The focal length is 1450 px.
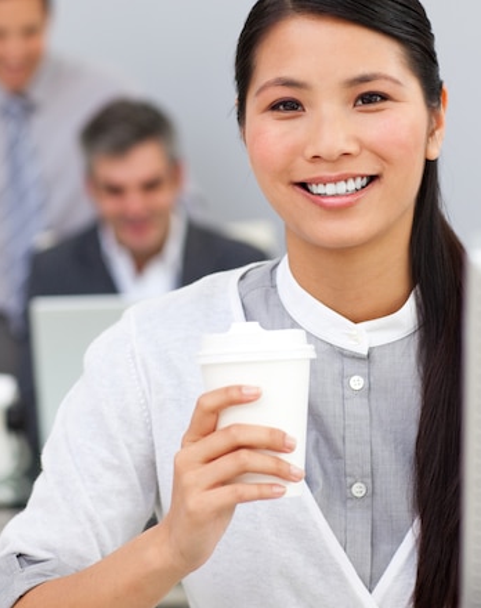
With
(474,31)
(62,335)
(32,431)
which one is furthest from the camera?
(474,31)

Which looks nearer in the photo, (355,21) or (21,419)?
(355,21)

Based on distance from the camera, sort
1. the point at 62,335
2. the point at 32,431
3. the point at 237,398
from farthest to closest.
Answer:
1. the point at 32,431
2. the point at 62,335
3. the point at 237,398

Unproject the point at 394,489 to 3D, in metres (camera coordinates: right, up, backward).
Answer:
(0.15, -0.18, -1.38)

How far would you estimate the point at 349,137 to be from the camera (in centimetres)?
129

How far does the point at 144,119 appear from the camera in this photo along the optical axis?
349 centimetres

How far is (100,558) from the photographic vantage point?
1.37 m

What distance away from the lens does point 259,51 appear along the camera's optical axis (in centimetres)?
137

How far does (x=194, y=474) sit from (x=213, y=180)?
11.7ft

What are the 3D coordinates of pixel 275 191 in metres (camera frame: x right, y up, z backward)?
(0.03, 0.11, -1.35)

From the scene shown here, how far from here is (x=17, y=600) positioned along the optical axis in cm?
129

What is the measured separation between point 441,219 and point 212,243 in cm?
191

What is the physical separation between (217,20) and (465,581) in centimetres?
362

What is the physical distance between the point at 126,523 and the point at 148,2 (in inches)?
132

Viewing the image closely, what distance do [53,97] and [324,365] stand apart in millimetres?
3051

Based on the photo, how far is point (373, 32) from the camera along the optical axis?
4.30 ft

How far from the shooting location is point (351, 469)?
4.55 feet

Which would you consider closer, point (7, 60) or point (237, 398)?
point (237, 398)

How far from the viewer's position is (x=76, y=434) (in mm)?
1392

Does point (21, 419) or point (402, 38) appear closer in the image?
point (402, 38)

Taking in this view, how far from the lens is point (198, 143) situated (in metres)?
4.61

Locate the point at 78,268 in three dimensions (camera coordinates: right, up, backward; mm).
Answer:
(-382, 83, -3405)

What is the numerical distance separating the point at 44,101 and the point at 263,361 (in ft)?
11.1
